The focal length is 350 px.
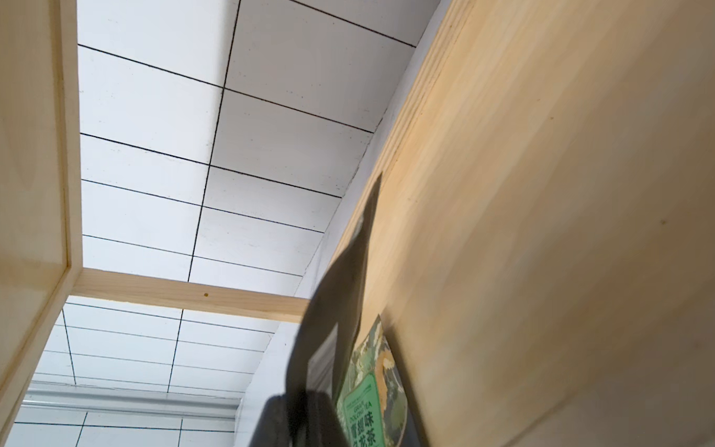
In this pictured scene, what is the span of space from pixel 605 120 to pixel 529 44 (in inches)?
1.91

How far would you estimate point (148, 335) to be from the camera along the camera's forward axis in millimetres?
498

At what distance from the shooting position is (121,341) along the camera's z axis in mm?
498

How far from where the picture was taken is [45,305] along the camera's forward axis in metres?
0.18

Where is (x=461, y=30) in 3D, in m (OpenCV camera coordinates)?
(0.051, -0.093, 0.190)

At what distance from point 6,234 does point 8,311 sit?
0.04m

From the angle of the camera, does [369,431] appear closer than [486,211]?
No

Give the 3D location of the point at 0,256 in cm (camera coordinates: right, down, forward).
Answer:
(-15.3, 1.4, 12.6)

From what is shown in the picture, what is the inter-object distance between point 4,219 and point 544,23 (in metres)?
0.23

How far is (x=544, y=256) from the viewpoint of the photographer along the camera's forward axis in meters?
0.13

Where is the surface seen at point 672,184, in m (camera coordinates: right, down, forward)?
(0.076, -0.009, 0.102)

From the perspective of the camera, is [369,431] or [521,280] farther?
[369,431]

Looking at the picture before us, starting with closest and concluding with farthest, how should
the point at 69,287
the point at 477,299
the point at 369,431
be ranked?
1. the point at 477,299
2. the point at 369,431
3. the point at 69,287

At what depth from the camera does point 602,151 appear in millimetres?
119

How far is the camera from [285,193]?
0.37 m

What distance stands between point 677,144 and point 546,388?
0.07 m

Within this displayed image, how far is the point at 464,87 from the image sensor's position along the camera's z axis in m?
0.18

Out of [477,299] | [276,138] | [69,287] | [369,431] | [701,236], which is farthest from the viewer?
[276,138]

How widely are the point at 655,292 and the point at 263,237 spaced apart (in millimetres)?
360

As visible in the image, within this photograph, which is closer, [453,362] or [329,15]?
[453,362]

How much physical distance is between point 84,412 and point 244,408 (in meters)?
0.30

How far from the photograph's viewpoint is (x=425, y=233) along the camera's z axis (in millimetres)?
188

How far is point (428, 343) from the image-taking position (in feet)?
0.56
